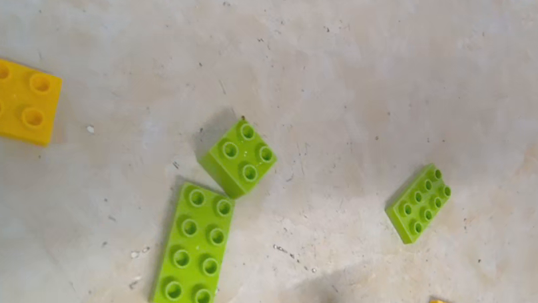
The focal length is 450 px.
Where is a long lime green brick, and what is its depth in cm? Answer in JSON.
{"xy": [423, 200], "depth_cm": 35.3}
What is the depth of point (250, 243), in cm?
27.2
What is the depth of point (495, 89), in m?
0.456
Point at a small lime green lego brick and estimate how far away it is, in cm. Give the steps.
Pixel: (237, 161)
Endpoints: (217, 181), (261, 139)
Size in the image = √((261 − 217)² + (181 − 139)²) = 61 px
True size ≈ 3.5 cm
Depth = focal length × true size ÷ size in the image = 450 × 3.5 ÷ 61 = 25.8 cm
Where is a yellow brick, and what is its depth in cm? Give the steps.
Pixel: (15, 92)
Endpoints: (7, 135), (23, 65)
Size in the image = √((23 − 7)² + (135 − 65)²) = 72 px
True size ≈ 3.2 cm
Depth = focal length × true size ÷ size in the image = 450 × 3.2 ÷ 72 = 20.0 cm
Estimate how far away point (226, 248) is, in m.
0.263
